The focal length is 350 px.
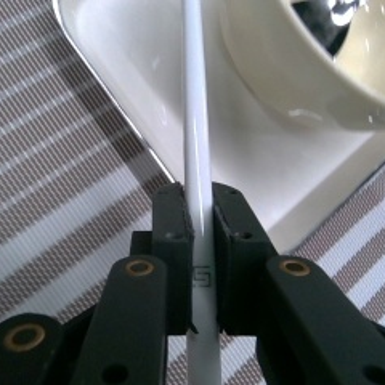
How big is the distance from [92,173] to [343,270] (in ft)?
0.432

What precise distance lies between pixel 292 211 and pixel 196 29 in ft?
0.323

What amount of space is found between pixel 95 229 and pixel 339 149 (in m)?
0.129

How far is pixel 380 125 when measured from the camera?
5.19 inches

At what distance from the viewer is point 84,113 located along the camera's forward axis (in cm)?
14.5

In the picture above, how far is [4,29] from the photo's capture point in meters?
0.138

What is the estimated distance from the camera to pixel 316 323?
0.187 feet

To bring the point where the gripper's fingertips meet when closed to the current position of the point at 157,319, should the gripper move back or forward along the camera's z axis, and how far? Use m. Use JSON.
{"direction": "back", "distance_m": 0.056}

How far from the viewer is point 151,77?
0.511 ft

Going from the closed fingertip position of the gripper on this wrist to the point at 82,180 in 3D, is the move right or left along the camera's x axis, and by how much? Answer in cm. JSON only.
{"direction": "left", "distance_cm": 4.5}

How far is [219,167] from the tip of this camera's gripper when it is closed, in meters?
0.054

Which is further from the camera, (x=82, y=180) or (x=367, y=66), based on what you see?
(x=367, y=66)

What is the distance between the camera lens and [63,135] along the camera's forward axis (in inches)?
5.56

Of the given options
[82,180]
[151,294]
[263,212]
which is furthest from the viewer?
[263,212]

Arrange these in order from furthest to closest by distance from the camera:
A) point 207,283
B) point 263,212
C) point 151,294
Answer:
point 263,212, point 207,283, point 151,294

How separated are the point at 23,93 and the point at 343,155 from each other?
15.7cm

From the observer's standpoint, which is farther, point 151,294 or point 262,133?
point 262,133

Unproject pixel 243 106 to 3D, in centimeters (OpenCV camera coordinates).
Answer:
(2.4, -4.1, 17.0)

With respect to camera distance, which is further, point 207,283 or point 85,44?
point 85,44

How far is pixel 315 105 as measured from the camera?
0.131 meters

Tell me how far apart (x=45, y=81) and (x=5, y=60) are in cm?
1.8

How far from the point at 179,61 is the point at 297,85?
0.061 meters

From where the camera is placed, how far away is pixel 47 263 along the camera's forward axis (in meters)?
0.133

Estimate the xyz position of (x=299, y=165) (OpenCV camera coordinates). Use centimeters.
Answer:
(5.2, -1.3, 17.7)

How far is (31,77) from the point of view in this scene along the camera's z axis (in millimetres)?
139

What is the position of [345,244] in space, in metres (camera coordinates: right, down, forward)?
(0.077, 0.026, 0.183)

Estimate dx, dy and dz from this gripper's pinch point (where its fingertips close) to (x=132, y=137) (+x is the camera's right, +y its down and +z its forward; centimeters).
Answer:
(-2.6, -3.1, 3.9)
